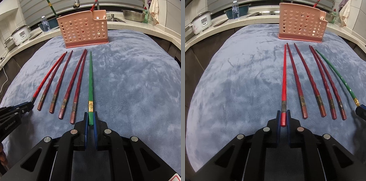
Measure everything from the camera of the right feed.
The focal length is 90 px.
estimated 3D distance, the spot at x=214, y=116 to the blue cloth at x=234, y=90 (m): 0.06
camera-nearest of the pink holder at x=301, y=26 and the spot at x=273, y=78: spot at x=273, y=78
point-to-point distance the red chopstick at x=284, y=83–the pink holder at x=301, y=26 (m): 0.23
